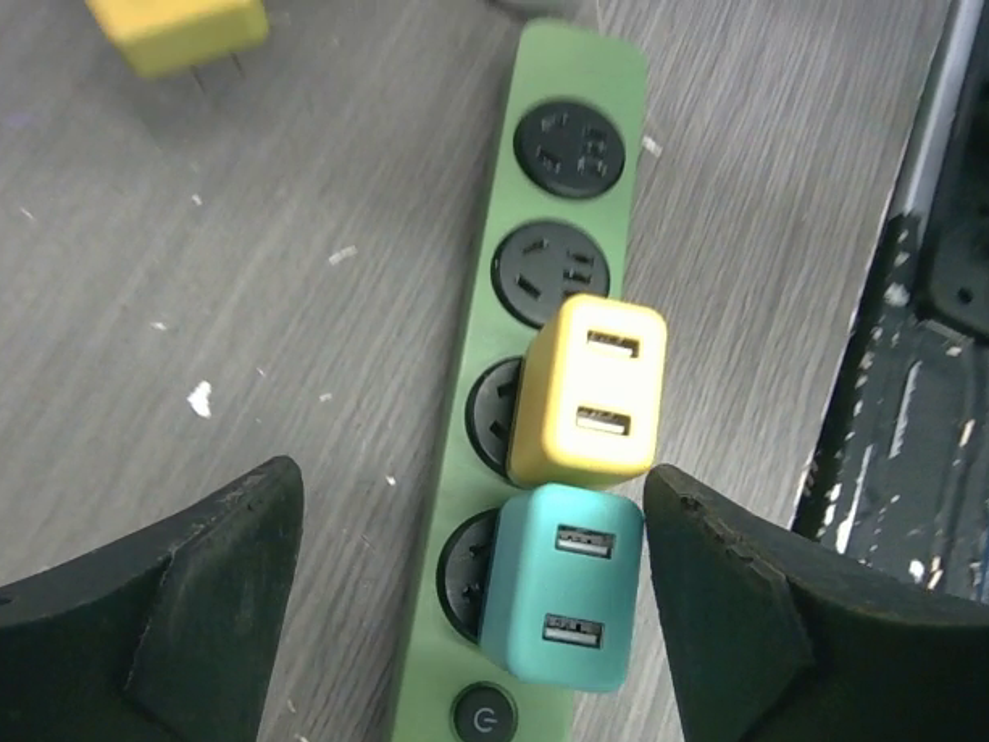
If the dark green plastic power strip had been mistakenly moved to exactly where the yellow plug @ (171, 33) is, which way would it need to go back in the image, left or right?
Right.
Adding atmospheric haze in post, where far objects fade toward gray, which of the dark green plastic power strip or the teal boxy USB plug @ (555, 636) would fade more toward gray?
The dark green plastic power strip.
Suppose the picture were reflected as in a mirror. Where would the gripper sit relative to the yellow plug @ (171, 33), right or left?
Left.
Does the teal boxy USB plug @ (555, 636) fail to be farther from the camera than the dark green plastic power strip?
Yes.
